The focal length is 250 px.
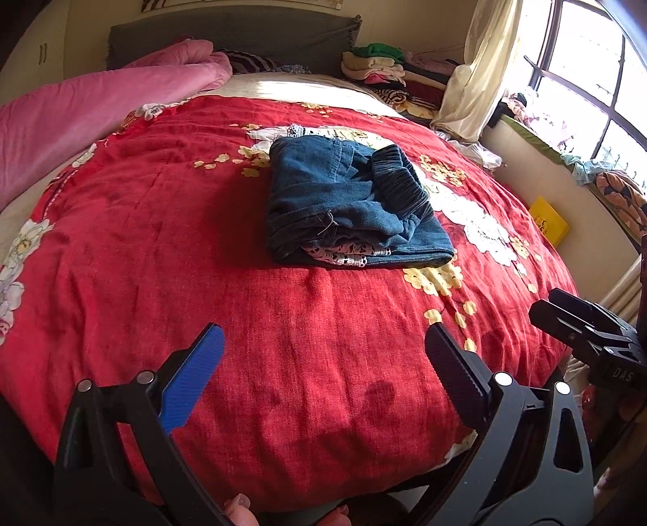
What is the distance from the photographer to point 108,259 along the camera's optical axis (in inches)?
6.38

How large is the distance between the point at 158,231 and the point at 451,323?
11.06 inches

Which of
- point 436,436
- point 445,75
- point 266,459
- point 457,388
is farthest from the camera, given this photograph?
point 445,75

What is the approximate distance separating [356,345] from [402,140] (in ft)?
1.69

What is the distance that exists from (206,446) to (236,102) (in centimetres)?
65.9

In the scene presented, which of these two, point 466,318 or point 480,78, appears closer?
point 466,318

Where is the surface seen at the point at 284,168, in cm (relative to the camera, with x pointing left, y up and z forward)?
(3.1, 7.6, 19.7)

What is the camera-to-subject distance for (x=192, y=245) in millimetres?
194

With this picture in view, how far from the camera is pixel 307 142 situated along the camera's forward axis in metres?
0.22

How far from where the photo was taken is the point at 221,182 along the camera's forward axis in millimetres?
266

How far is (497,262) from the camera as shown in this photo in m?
0.27

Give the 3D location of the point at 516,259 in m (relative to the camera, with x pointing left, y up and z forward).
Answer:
(-0.291, -0.002, 0.291)

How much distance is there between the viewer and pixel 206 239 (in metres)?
0.20

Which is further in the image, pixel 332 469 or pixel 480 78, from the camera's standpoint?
pixel 480 78

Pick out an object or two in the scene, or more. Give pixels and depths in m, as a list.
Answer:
- denim pants (356, 206): 0.171 m
- red floral blanket (161, 242): 0.190 m

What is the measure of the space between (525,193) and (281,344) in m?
1.85

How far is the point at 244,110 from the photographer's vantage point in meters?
0.47

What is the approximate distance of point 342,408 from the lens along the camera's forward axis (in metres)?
0.14
